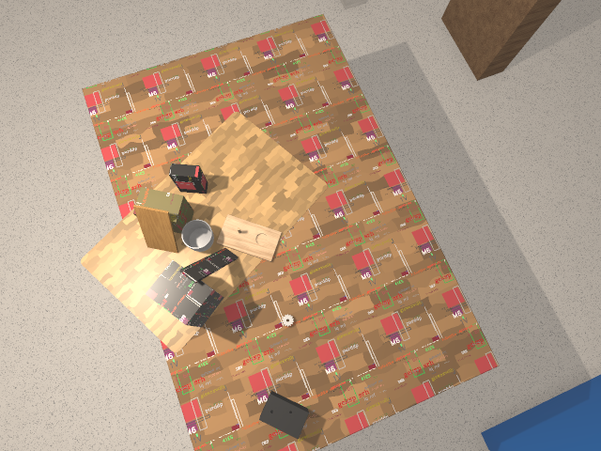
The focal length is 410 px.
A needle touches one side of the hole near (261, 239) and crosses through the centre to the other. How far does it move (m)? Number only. 0.030
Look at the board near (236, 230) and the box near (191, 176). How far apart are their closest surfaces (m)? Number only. 0.078
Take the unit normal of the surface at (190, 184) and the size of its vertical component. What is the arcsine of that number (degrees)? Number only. 0
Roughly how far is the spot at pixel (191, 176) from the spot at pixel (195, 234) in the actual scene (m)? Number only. 0.154
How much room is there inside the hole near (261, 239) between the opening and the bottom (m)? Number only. 0.005
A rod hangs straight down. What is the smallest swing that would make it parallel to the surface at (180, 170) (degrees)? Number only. 89
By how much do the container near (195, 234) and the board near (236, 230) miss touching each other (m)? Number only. 0.007
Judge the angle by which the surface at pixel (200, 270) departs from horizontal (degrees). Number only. 61
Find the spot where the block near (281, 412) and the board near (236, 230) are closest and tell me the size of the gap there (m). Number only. 0.291
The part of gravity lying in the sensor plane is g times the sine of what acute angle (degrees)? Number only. 16
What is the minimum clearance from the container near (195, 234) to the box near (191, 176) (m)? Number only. 0.083
